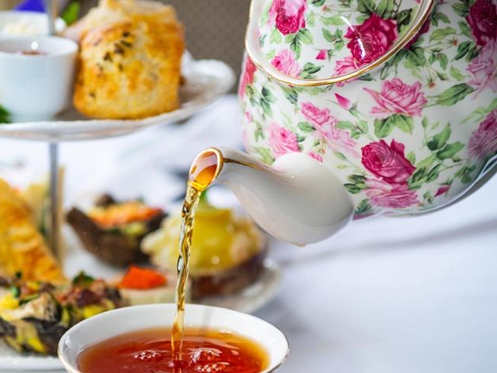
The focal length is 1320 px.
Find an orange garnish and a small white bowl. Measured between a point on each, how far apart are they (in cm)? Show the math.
Orange garnish: at (123, 214), depth: about 87.8 cm
Small white bowl: at (31, 74), depth: about 70.8 cm
Gap in the image plane: about 7.8 cm
Depth gap = 87.8 - 70.8 = 17.0 cm
Total distance = sqrt(gap in the image plane^2 + depth gap^2) = sqrt(7.8^2 + 17.0^2) = 18.7 cm
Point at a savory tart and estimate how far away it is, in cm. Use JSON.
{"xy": [43, 308], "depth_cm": 69.1}
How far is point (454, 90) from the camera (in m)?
0.58
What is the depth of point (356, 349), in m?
0.73
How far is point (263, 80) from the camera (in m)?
0.61
